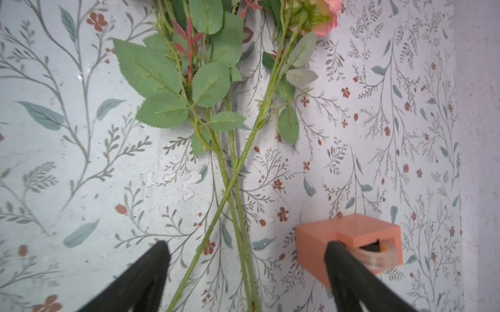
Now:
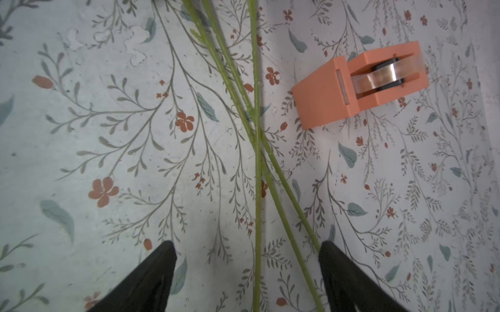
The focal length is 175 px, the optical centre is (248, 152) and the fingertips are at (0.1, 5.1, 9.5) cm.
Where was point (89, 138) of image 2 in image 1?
[139, 253]
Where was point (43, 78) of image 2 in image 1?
[122, 206]
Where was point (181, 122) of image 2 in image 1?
[205, 247]
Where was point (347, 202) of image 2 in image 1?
out of view
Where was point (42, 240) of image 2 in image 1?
out of view
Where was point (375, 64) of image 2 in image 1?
[361, 246]
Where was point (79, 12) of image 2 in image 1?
[158, 159]
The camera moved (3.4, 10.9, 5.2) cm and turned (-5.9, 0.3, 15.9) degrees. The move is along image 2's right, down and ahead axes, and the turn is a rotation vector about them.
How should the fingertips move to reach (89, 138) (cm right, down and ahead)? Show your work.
Match in image 1: (139, 253)
Lens distortion: small
Without the rotation = (139, 253) rotated by (5.9, -0.3, -15.9) degrees = (172, 255)
Parallax in y = 255 - 138 = 117 px
Pixels from centre = 255 - 152 = 103 px
Depth = (focal length * move down - pixels from centre * move ahead) / parallax = (175 * 10.9 - 103 * 5.2) / 117 = (1907.5 - 535.6) / 117 = 1371.9 / 117 = 11.7 cm
Right of the camera = (x - centre x) * depth / focal length = (89 - 248) * 11.7 / 175 = -10.6 cm
Down from the camera = (y - centre y) * depth / focal length = (138 - 152) * 11.7 / 175 = -0.9 cm
From the fingertips = (right, down, depth) - fingertips = (-10.6, -0.9, 11.7) - (0.1, 5.1, 9.5) = (-10.7, -6.0, 2.2) cm
Between the fingers? no
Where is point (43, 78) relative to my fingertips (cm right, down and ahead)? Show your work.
Match in image 1: (122, 206)
Lens distortion: small
Without the rotation = (122, 206) rotated by (5.9, -0.3, -15.9) degrees = (142, 218)
Parallax in y = 218 - 78 = 140 px
Pixels from centre = 218 - 152 = 66 px
Depth = (focal length * move down - pixels from centre * move ahead) / parallax = (175 * 10.9 - 66 * 5.2) / 140 = (1907.5 - 343.2) / 140 = 1564.3 / 140 = 11.2 cm
Right of the camera ~ -13.2 cm
Down from the camera ~ -4.4 cm
From the fingertips = (right, down, depth) - fingertips = (-13.2, -4.4, 11.2) - (0.1, 5.1, 9.5) = (-13.3, -9.5, 1.7) cm
Between the fingers? no
